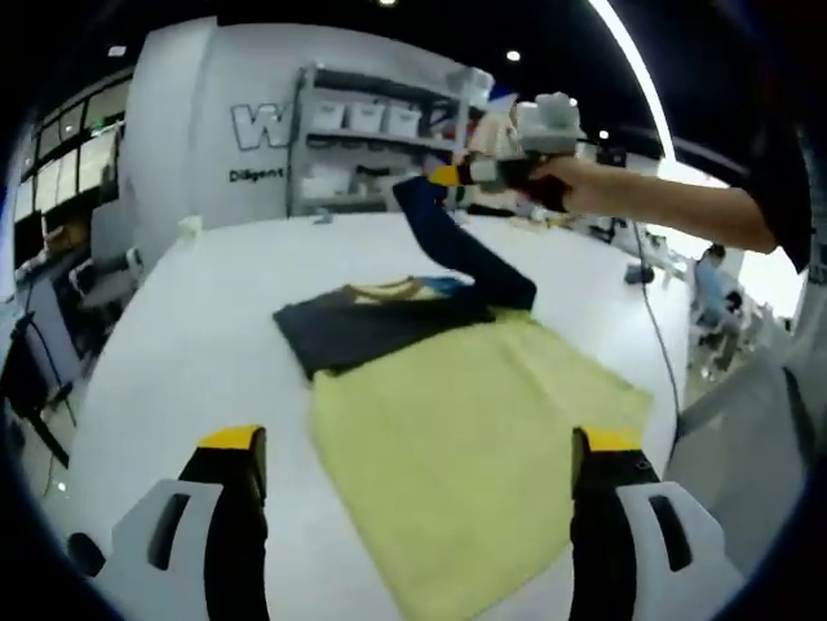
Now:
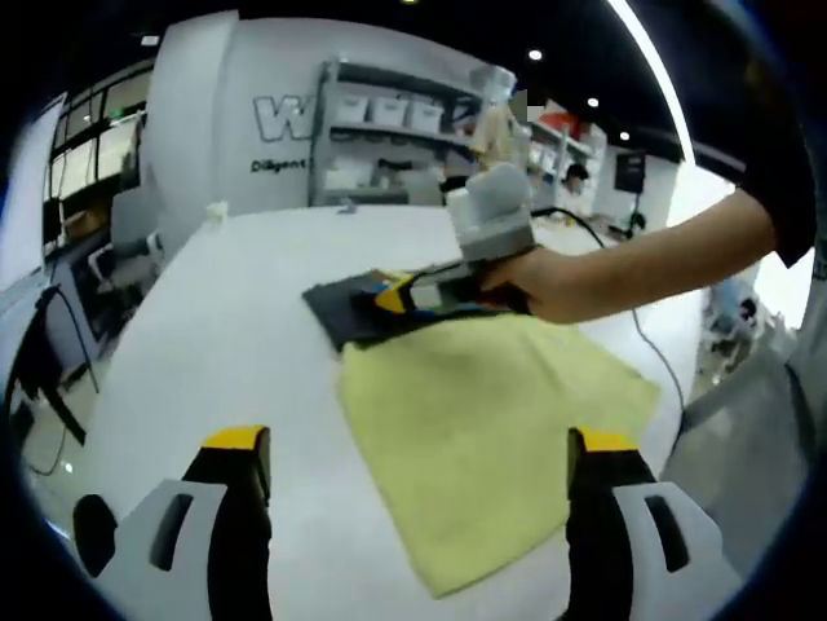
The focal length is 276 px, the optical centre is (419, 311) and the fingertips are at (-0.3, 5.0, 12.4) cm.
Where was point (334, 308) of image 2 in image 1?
[304, 330]
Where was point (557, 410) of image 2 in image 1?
[546, 429]
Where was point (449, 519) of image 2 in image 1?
[433, 558]
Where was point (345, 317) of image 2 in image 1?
[317, 340]
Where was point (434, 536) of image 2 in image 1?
[418, 576]
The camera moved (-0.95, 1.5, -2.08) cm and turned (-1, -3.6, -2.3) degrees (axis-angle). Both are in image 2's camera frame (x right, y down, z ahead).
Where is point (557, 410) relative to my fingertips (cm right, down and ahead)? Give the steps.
Match in image 1: (546, 429)
Lens distortion: too large to triangulate
Estimated depth ≈ 24.3 cm
Right of the camera ≈ 14.1 cm
Down from the camera ≈ 10.2 cm
Offset = (right, down, depth) − fingertips = (14.1, 10.2, 24.3) − (-0.3, 5.0, 12.4) = (14.4, 5.2, 11.9) cm
Between the fingers? no
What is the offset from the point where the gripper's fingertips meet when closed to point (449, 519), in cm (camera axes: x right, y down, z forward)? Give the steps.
Match in image 1: (433, 558)
Lens distortion: too large to triangulate
Estimated depth ≈ 14.7 cm
Right of the camera ≈ 2.0 cm
Down from the camera ≈ 14.1 cm
Offset = (right, down, depth) − fingertips = (2.0, 14.1, 14.7) − (-0.3, 5.0, 12.4) = (2.3, 9.1, 2.3) cm
Between the fingers? no
